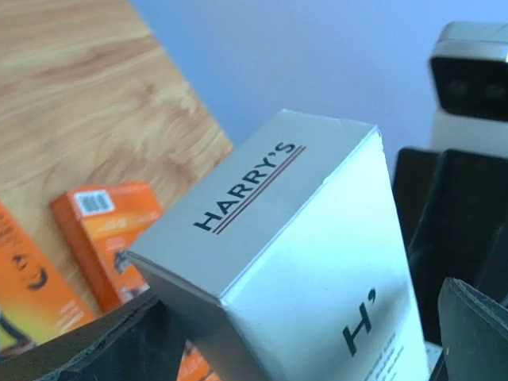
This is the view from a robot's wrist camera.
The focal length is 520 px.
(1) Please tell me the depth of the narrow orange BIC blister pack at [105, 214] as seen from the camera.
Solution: 40.5 cm
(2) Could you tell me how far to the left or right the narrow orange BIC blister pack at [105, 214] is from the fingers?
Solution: left: 16.7 cm
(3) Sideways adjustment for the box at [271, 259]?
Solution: left: 0.8 cm
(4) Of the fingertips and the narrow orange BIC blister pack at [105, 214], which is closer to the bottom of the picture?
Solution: the fingertips
